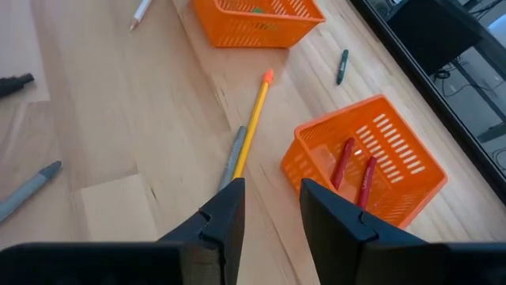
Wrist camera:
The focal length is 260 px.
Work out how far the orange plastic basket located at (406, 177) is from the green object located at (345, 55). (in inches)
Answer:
8.4
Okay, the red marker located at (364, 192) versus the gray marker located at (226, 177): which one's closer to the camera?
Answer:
gray marker
